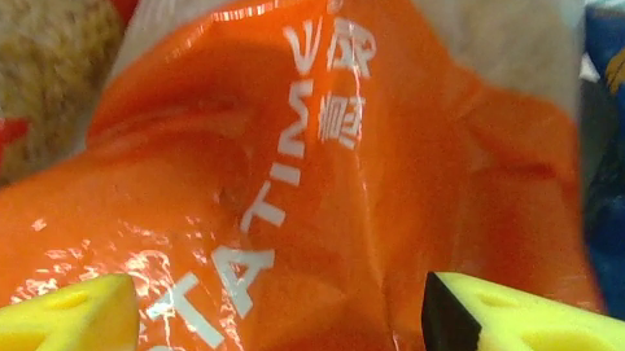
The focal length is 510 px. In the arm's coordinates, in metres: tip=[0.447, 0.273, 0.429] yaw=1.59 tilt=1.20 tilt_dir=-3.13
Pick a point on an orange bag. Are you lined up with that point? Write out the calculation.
Orange bag: at (363, 147)
Spot straight below the gripper: (279, 325)
Offset right in the picture ≈ 0.018 m
Offset up in the picture ≈ 0.030 m
Picture right, in the arm's axes = (cos(yaw), sin(yaw)) = (cos(1.59), sin(1.59)) = (-0.019, 1.000)
Picture up, in the arm's axes = (-sin(yaw), cos(yaw)) = (-1.000, -0.019)
Move = offset right * picture right + offset up * picture up = 0.018 * (-0.019, 1.000) + 0.030 * (-1.000, -0.019) = (-0.030, 0.017) m
Goal = tip + move = (0.447, 0.273) + (-0.030, 0.017) = (0.417, 0.290) m
Length of the move = sqrt((-0.030)^2 + 0.017^2) = 0.034 m
Lined up (within 0.02 m)? 0.034 >= 0.02, so no
